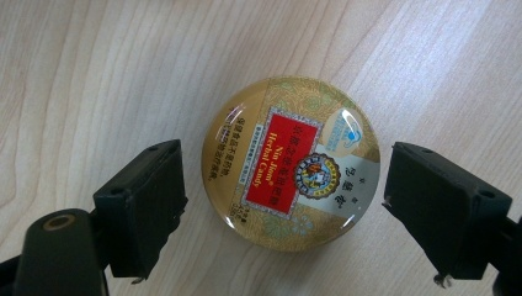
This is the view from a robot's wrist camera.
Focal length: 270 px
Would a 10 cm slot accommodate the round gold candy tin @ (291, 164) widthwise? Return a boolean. true
